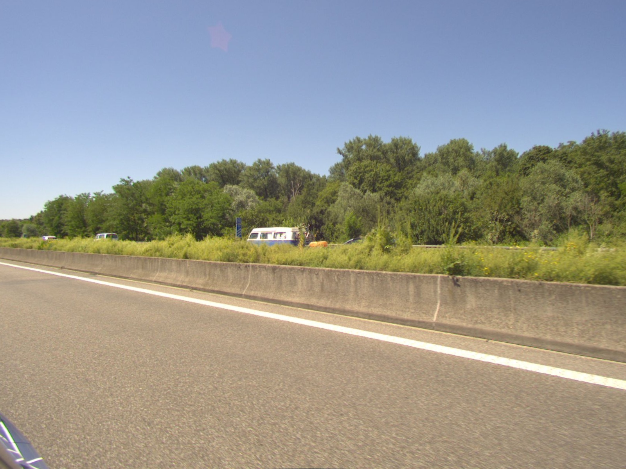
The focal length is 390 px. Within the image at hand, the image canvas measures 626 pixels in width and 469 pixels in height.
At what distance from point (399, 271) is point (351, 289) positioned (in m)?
1.03

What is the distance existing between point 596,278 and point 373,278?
136 inches

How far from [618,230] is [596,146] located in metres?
24.6

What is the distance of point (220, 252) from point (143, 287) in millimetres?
2826

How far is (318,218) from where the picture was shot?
190ft

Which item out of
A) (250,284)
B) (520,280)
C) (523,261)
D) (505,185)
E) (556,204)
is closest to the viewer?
(520,280)

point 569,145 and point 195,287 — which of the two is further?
point 569,145

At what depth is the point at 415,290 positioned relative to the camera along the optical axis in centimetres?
687

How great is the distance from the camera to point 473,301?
20.3 feet

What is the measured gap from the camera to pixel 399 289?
7.06 meters

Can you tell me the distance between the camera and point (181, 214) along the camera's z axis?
5812cm

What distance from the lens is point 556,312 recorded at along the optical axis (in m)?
5.41

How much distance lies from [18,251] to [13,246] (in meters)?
2.22

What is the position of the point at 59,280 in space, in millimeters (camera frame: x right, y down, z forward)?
(-8839, 1575, 13592)

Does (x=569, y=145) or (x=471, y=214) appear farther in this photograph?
(x=569, y=145)

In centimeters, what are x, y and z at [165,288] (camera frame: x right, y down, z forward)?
(-445, 158, 1177)

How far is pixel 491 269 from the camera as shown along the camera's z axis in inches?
251

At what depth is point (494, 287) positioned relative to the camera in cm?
599

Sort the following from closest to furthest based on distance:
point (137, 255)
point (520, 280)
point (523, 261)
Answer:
point (520, 280)
point (523, 261)
point (137, 255)

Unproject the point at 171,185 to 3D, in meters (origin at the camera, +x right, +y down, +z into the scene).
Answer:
(-25.21, -8.48, 69.48)

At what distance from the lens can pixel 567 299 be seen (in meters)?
5.37

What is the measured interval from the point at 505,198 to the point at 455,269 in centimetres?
4205

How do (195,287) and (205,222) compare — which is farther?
(205,222)
